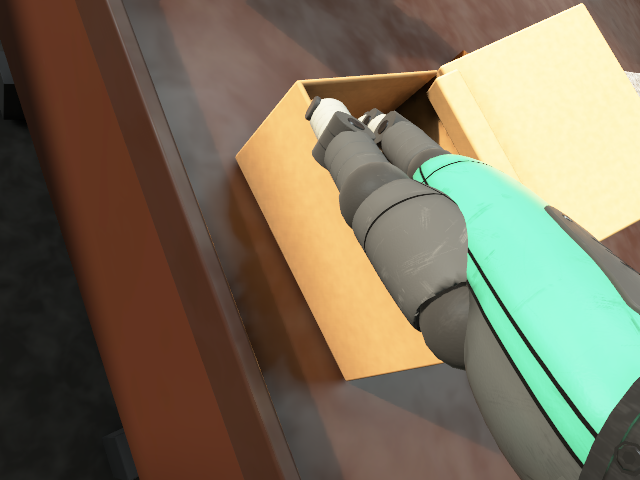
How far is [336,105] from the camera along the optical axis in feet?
0.544

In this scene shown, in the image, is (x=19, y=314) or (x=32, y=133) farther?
(x=19, y=314)

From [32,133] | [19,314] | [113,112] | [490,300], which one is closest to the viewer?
[490,300]

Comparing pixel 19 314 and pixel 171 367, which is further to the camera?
pixel 19 314

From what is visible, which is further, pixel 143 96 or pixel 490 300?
pixel 143 96

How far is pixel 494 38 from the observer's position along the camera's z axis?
20.98 inches

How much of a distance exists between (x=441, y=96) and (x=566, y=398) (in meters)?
0.221

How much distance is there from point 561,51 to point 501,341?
10.63 inches

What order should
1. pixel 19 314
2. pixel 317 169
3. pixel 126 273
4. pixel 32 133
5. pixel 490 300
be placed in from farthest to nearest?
1. pixel 19 314
2. pixel 32 133
3. pixel 126 273
4. pixel 317 169
5. pixel 490 300

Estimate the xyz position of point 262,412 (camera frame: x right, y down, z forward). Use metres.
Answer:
(-0.024, 0.073, 0.185)

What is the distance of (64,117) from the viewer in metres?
0.338

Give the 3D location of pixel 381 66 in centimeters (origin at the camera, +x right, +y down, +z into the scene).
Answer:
(5.2, -14.6, 37.0)

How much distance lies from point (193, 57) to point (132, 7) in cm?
4.1

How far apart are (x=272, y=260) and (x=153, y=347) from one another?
0.113m

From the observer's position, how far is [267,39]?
30.2 centimetres

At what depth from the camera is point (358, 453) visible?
22.6 cm

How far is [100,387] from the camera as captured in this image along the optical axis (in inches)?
30.83

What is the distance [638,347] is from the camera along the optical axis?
70 mm

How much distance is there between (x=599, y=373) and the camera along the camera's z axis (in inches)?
2.68

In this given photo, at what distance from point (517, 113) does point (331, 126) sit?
17.3 centimetres

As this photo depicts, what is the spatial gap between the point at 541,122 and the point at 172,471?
34.2cm

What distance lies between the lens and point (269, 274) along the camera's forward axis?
23.5 centimetres

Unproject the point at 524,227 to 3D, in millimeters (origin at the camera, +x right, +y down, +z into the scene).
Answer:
(44, -3, 95)
